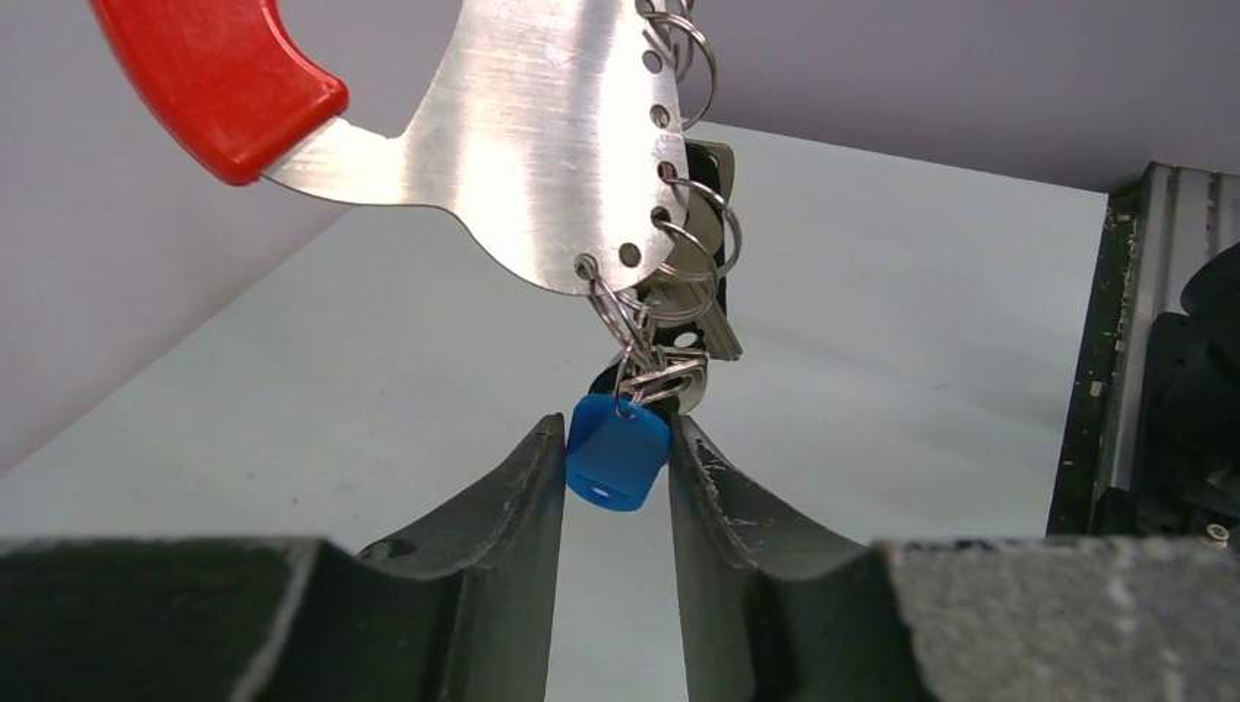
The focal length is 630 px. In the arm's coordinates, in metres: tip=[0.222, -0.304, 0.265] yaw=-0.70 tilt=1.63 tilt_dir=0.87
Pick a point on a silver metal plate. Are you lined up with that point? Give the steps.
Silver metal plate: pixel (531, 146)
Spot straight below the gripper: (617, 432)
Gap right in the image ≈ -0.005 m
Gap up in the image ≈ 0.013 m
Image right, in the arm's axes = (cos(yaw), sin(yaw)) = (cos(-0.70), sin(-0.70)) = (0.765, -0.644)
Image up, in the arm's axes = (-sin(yaw), cos(yaw)) = (0.644, 0.765)
Move = gap right × image right + gap up × image up = -0.005 × (0.765, -0.644) + 0.013 × (0.644, 0.765) = (0.005, 0.013) m
New position = tip + move = (0.222, -0.304) + (0.005, 0.013) = (0.227, -0.291) m
Distance to move = √(0.005² + 0.013²) = 0.014 m
Lined up (within 0.02 m)? 0.014 < 0.02, so yes
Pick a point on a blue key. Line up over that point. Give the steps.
Blue key: pixel (617, 449)
Spot straight below the gripper: (617, 432)
Gap right in the image ≈ 0.001 m
Gap up in the image ≈ -0.011 m
Image right, in the arm's axes = (cos(yaw), sin(yaw)) = (cos(-0.70), sin(-0.70)) = (0.765, -0.644)
Image up, in the arm's axes = (-sin(yaw), cos(yaw)) = (0.644, 0.765)
Move = gap right × image right + gap up × image up = 0.001 × (0.765, -0.644) + (-0.011) × (0.644, 0.765) = (-0.006, -0.009) m
New position = tip + move = (0.222, -0.304) + (-0.006, -0.009) = (0.216, -0.313) m
Distance to move = √((-0.006)² + (-0.009)²) = 0.011 m
Lined up already (within 0.02 m)? 0.011 < 0.02, so yes
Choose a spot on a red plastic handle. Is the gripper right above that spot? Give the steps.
Red plastic handle: pixel (234, 91)
Spot straight below the gripper: (617, 432)
Gap right in the image ≈ -0.036 m
Gap up in the image ≈ -0.010 m (measured parallel to the ground, though from here the point appears above the landing spot)
Image right, in the arm's axes = (cos(yaw), sin(yaw)) = (cos(-0.70), sin(-0.70)) = (0.765, -0.644)
Image up, in the arm's axes = (-sin(yaw), cos(yaw)) = (0.644, 0.765)
Move = gap right × image right + gap up × image up = -0.036 × (0.765, -0.644) + (-0.010) × (0.644, 0.765) = (-0.034, 0.016) m
New position = tip + move = (0.222, -0.304) + (-0.034, 0.016) = (0.188, -0.288) m
Distance to move = √((-0.034)² + 0.016²) = 0.038 m
Lined up (within 0.02 m)? 0.038 ≥ 0.02, so no
